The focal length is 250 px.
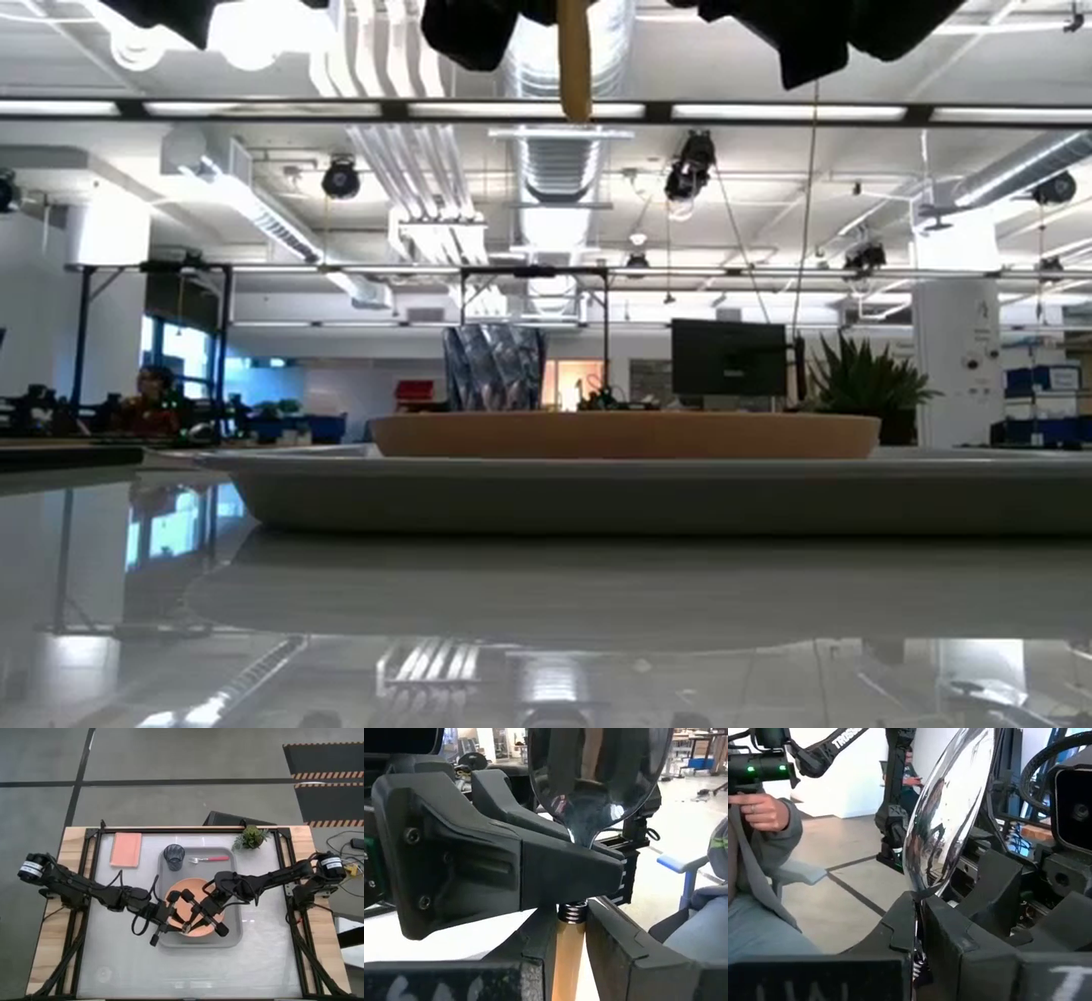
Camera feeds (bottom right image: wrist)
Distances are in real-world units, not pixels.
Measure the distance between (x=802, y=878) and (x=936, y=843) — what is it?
62.4 centimetres

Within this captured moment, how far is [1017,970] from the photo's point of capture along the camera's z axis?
36 millimetres

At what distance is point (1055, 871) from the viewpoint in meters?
0.141

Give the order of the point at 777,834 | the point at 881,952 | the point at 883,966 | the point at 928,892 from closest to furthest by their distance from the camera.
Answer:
the point at 883,966
the point at 881,952
the point at 928,892
the point at 777,834

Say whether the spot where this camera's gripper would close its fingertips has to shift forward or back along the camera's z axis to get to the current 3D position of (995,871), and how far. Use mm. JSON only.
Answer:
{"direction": "forward", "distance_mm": 38}

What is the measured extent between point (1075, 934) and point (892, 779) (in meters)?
0.566

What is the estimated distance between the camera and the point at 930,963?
89mm

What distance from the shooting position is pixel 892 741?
55.4 centimetres

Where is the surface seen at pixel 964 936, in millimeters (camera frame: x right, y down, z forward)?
(15, 19, 67)

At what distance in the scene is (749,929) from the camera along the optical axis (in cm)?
53.2

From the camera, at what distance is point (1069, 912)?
11.1 cm

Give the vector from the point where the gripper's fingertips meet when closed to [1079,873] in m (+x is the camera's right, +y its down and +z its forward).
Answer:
(0.080, -0.013, 0.018)

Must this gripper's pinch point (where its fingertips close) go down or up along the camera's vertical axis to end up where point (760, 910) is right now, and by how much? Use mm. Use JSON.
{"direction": "down", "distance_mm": 92}

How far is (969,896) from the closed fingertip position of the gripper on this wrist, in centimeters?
4.2

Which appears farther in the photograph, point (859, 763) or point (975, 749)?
point (859, 763)

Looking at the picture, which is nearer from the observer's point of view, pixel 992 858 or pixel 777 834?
pixel 992 858

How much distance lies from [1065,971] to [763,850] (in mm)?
610

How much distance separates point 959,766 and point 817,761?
18.97 inches

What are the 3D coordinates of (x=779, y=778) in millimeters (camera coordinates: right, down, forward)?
(-255, -169, 469)

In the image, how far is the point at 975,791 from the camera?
0.104 m

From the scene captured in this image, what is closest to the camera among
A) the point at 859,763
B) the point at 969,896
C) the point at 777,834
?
the point at 969,896

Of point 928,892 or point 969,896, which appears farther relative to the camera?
point 969,896

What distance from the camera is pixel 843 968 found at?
0.113ft

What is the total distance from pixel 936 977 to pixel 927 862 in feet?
0.146

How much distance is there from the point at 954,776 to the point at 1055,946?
3.31 inches

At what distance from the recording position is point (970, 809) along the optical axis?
0.105m

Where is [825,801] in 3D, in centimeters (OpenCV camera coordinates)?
(-109.2, -82.4, 315.8)
